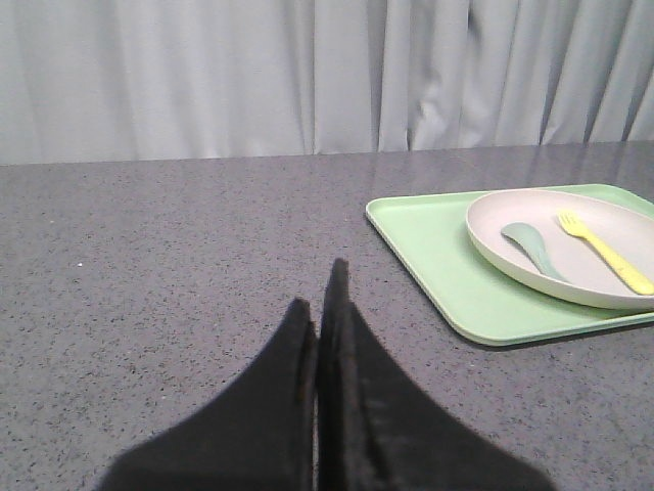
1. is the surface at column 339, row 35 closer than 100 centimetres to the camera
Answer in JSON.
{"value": true}
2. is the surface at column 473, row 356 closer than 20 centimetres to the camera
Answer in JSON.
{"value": false}
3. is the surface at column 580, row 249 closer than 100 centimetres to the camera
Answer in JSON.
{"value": true}
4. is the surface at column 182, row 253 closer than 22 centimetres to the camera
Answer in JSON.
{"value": false}
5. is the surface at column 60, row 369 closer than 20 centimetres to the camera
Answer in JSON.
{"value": false}
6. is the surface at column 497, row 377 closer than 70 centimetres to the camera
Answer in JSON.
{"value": true}
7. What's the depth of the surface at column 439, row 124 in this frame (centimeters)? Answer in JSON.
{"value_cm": 84.1}
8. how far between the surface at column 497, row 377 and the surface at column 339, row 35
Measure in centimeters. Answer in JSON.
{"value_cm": 53.2}
